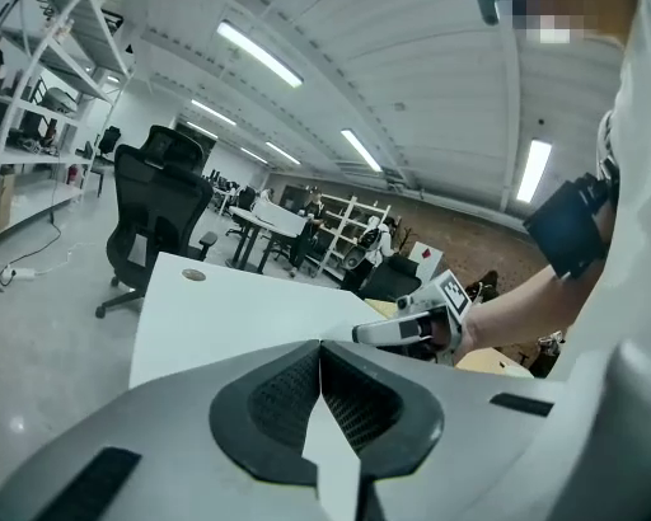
<question>how far away is the spot at pixel (299, 123) from the camera in this shot</question>
<answer>The depth is 3.60 m.</answer>
<question>Locate a black office chair with one point.</question>
<answer>(153, 206)</answer>
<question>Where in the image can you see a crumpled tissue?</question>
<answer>I don't see the crumpled tissue anywhere in the frame.</answer>
